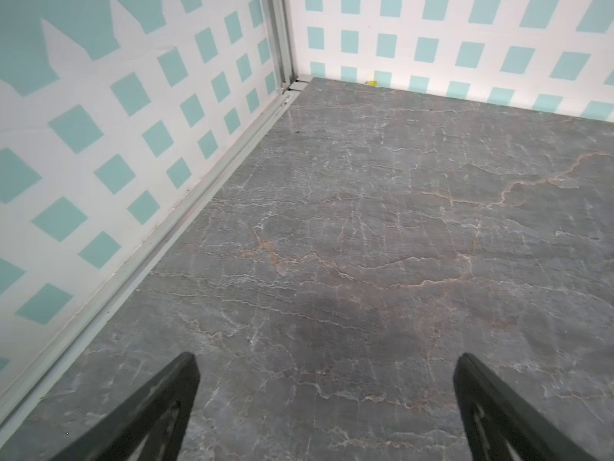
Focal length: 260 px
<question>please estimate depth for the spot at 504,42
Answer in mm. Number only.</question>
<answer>324</answer>
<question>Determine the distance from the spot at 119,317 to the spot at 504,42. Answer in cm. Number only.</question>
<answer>52.5</answer>
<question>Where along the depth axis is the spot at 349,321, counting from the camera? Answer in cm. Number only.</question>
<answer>20.0</answer>
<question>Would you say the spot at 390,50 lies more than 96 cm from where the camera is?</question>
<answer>no</answer>
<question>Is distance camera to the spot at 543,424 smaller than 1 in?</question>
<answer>no</answer>
